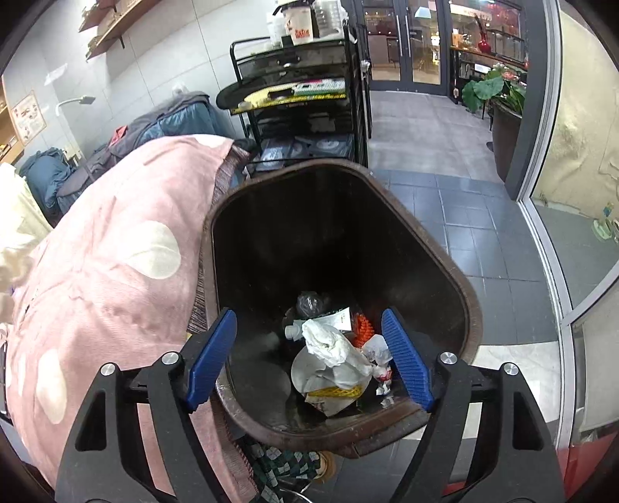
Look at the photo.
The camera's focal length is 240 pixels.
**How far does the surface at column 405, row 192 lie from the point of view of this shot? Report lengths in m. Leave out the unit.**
1.252

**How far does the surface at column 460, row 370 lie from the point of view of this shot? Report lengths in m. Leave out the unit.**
0.062

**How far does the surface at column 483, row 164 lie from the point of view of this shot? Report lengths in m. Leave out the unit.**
1.519

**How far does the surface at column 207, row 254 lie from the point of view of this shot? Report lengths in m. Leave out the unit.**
0.227

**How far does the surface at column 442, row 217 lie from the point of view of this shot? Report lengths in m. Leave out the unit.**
1.078

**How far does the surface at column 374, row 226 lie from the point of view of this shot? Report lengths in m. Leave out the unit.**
0.291

